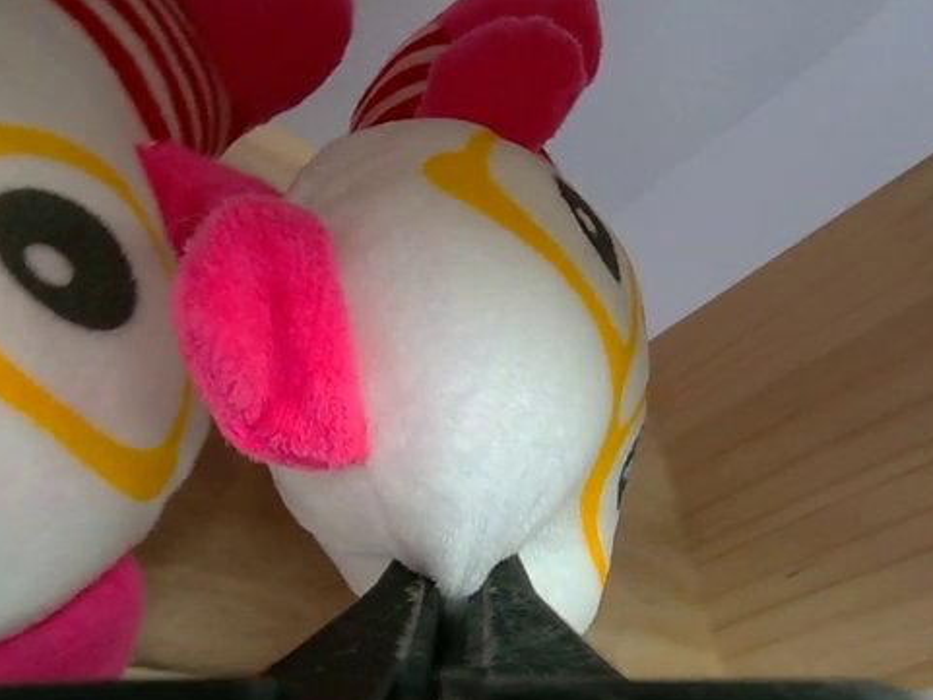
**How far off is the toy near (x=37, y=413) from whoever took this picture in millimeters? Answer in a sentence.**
The toy near (x=37, y=413) sits about 95 mm away.

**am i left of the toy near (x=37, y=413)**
nope

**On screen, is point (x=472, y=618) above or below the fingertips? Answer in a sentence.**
Point (x=472, y=618) appears below the fingertips in the camera image.

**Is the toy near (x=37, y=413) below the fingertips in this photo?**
Nope.

